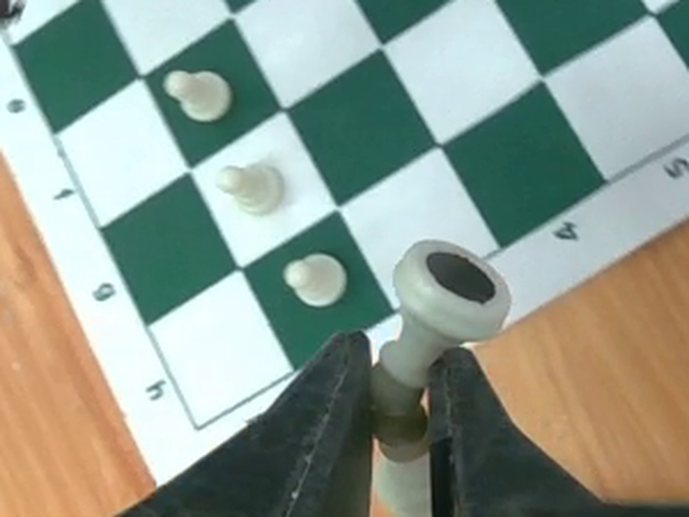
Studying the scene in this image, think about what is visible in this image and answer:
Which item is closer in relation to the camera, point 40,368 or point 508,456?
point 508,456

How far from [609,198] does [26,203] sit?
0.20 metres

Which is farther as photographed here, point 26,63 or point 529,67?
point 26,63

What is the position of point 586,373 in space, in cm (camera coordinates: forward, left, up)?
(28.0, -7.0, -3.3)

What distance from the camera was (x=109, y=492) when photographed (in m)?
0.33

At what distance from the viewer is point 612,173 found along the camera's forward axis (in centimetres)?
28.0

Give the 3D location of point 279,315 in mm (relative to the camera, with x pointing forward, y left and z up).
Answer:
(311, 19, -18)

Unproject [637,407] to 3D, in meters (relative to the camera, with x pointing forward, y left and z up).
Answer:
(0.275, -0.084, -0.043)

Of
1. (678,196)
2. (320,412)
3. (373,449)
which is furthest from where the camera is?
(678,196)

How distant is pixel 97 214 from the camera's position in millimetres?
335

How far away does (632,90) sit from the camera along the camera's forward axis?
280 millimetres

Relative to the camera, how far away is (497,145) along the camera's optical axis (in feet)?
0.96

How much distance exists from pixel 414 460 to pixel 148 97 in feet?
0.71

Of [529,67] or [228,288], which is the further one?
[228,288]

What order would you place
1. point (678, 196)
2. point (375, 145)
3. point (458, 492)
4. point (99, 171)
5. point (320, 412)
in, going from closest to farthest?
1. point (458, 492)
2. point (320, 412)
3. point (678, 196)
4. point (375, 145)
5. point (99, 171)

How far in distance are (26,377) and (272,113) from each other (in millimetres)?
121

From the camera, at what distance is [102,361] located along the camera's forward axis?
0.33m

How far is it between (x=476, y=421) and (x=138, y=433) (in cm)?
23.3

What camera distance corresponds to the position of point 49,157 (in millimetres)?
343

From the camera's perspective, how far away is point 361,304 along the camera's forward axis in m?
0.30

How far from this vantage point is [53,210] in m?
0.34

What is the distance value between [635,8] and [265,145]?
122 mm

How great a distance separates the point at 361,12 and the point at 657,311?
0.13 metres
